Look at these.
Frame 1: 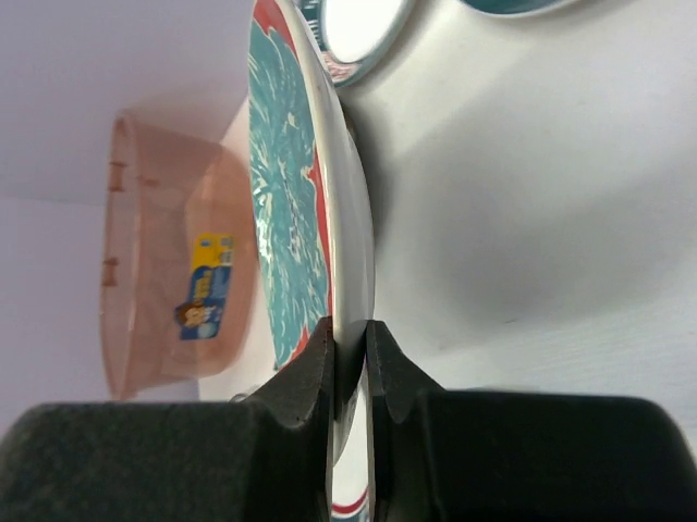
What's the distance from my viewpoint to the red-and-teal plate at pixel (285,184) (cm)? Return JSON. {"estimate_cm": 24.0}
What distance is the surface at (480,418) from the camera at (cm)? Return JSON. {"estimate_cm": 3.3}
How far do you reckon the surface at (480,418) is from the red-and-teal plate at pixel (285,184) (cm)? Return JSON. {"estimate_cm": 22.0}
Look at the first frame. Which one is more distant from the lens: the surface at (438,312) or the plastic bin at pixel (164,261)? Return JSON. {"estimate": "plastic bin at pixel (164,261)"}
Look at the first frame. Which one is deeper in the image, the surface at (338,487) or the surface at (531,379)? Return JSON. {"estimate": "surface at (338,487)"}
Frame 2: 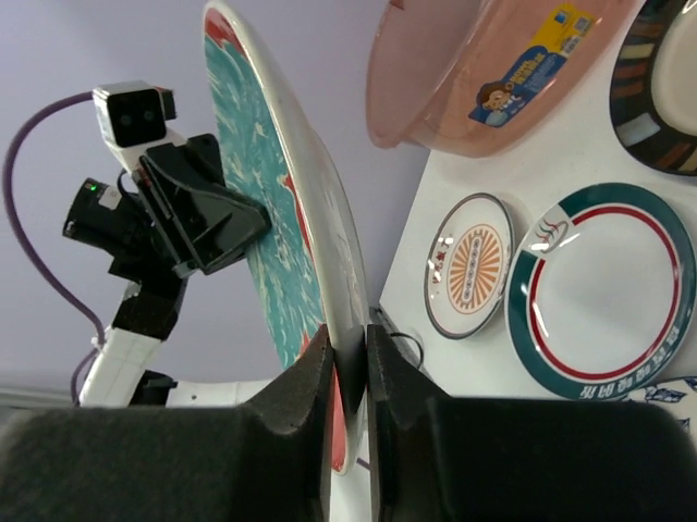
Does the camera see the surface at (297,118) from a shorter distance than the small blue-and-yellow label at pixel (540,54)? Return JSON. {"estimate": true}
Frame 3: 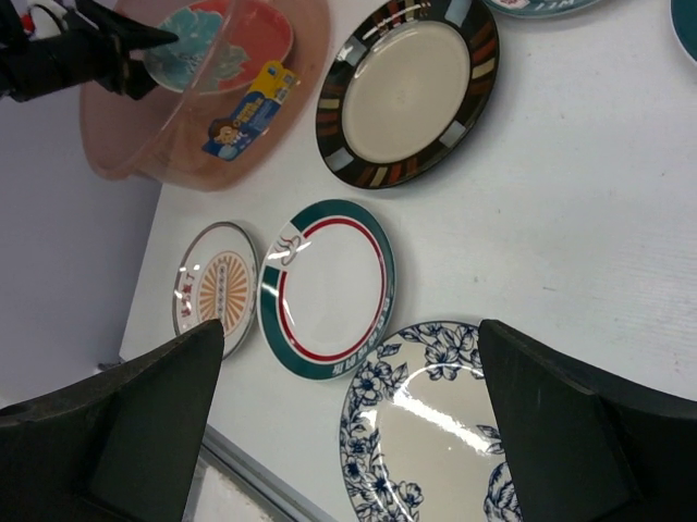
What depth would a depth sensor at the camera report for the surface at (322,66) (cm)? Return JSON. {"estimate_cm": 55.3}
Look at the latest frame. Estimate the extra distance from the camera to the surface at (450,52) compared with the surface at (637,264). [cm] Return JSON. {"estimate_cm": 12.2}
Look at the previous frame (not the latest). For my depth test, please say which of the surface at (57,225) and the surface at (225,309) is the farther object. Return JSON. {"estimate": "surface at (225,309)"}
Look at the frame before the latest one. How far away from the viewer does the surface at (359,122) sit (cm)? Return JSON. {"estimate_cm": 78.8}
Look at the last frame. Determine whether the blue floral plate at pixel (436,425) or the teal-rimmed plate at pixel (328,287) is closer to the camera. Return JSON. {"estimate": "blue floral plate"}
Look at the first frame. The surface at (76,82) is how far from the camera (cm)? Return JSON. {"estimate_cm": 55.6}
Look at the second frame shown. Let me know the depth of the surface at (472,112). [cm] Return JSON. {"estimate_cm": 48.4}
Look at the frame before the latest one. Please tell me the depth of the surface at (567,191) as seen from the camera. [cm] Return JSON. {"estimate_cm": 45.2}
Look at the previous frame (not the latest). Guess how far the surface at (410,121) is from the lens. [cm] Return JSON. {"estimate_cm": 49.2}
